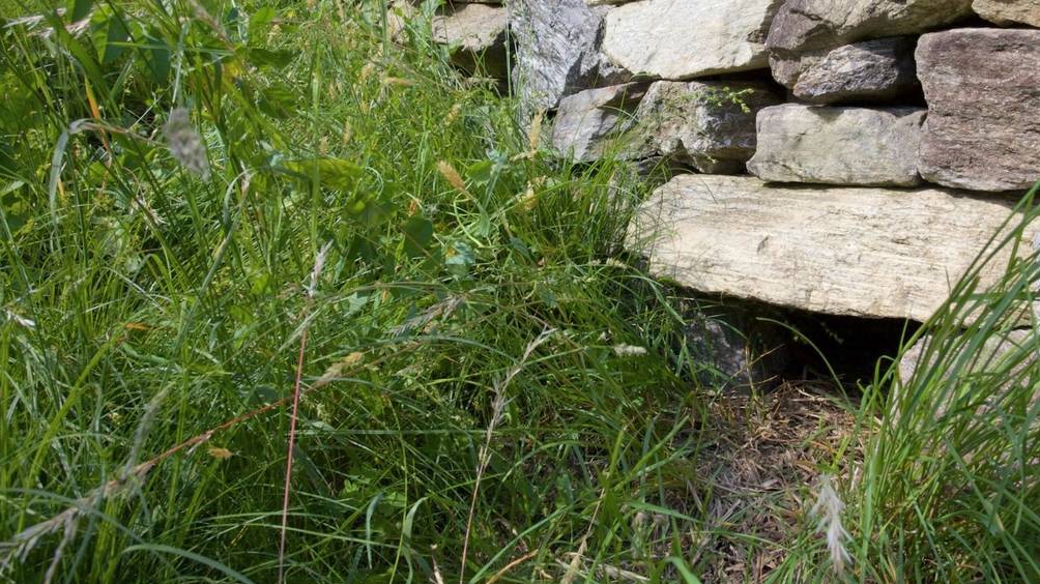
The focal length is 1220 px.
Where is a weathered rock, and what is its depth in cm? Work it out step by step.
Position in the image: (818, 242)
Edges: (630, 233), (1023, 247)
Apparent size = √((1023 − 630)² + (247 − 233)²) = 393 px
True size ≈ 55.0 cm
Depth = focal length × true size / apparent size = 1220 × 55.0 / 393 = 170.7 cm
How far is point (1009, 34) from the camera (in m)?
1.521
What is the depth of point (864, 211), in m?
1.696
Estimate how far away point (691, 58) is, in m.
1.921
